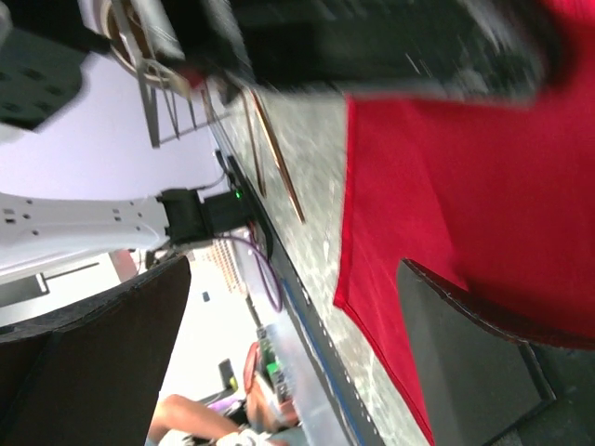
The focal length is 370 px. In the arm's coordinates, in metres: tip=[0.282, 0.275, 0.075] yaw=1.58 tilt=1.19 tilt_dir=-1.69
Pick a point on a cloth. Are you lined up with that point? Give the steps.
Cloth: pixel (476, 192)
Where the gripper would land, going straight down: (417, 227)
Gap right in the image ≈ 0.021 m
Gap up in the image ≈ 0.037 m
Image right, in the arm's axes = (cos(yaw), sin(yaw)) = (cos(1.58), sin(1.58)) = (-0.009, 1.000)
Image up, in the arm's axes = (-sin(yaw), cos(yaw)) = (-1.000, -0.009)
Move = gap right × image right + gap up × image up = 0.021 × (-0.009, 1.000) + 0.037 × (-1.000, -0.009) = (-0.037, 0.021) m
Target = tip + move = (0.282, 0.275) + (-0.037, 0.021) = (0.245, 0.296) m
Length of the move = √((-0.037)² + 0.021²) = 0.043 m
Lined up (within 0.02 m)? 0.043 ≥ 0.02, so no
